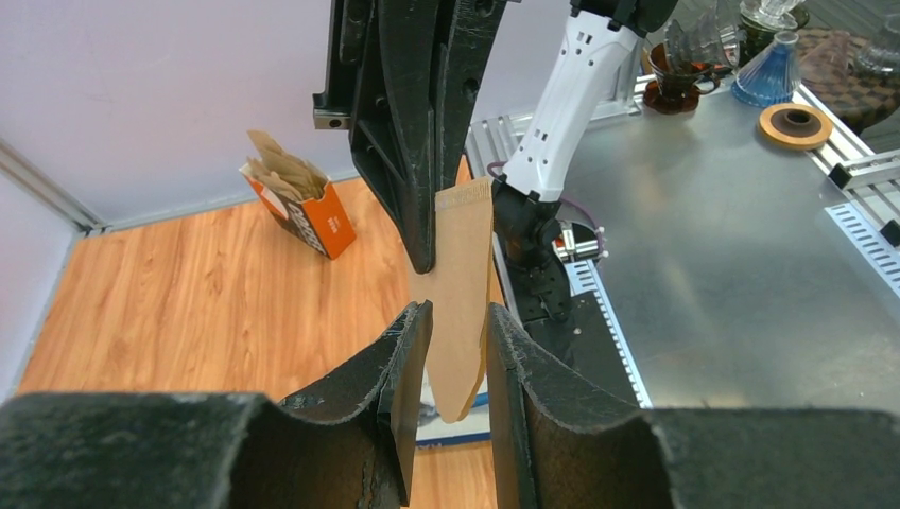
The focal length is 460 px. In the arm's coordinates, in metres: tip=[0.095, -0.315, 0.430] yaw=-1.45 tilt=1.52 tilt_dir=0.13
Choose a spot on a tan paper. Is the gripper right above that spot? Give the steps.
Tan paper: at (454, 286)
Spot straight below the gripper: (471, 361)
Offset right in the image ≈ -0.005 m
Offset up in the image ≈ 0.028 m
Image right, in the arm's axes = (cos(yaw), sin(yaw)) = (cos(-1.45), sin(-1.45)) = (0.121, -0.993)
Image up, in the arm's axes = (-sin(yaw), cos(yaw)) = (0.993, 0.121)
Move = offset right × image right + offset up × image up = -0.005 × (0.121, -0.993) + 0.028 × (0.993, 0.121) = (0.027, 0.008) m
Goal = tip + move = (0.095, -0.315) + (0.027, 0.008) = (0.122, -0.307) m
Distance to move = √(0.027² + 0.008²) = 0.028 m
Lined up (within 0.02 m)? 0.028 ≥ 0.02, so no
